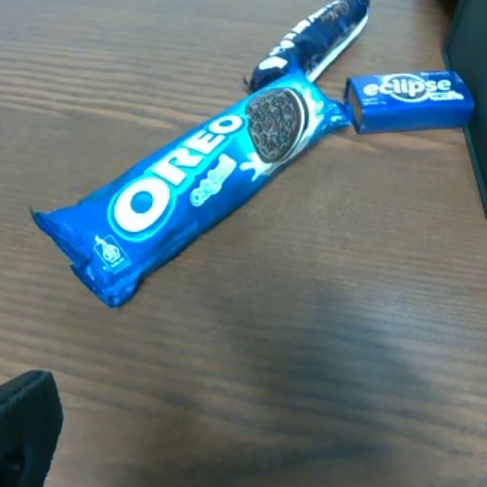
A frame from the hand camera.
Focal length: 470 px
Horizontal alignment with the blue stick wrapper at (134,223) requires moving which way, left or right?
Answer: left
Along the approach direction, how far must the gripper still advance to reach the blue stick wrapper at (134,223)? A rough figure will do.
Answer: 12 centimeters
